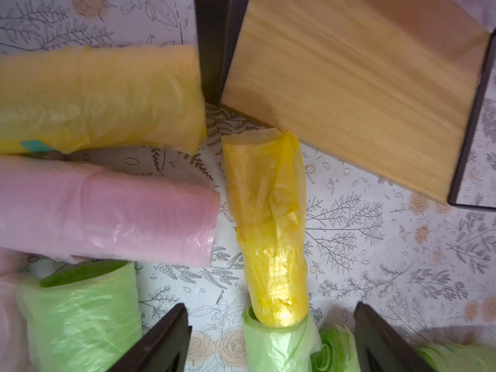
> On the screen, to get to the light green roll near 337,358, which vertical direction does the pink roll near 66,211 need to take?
down
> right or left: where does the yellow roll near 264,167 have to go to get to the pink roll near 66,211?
left
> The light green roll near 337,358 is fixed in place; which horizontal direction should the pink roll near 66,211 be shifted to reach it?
right
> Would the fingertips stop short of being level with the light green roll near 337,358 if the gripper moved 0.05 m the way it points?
No
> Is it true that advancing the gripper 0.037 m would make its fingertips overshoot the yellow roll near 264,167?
No
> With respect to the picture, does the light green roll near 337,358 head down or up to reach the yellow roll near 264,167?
up
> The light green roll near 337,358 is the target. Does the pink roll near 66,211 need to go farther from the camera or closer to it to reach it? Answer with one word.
farther
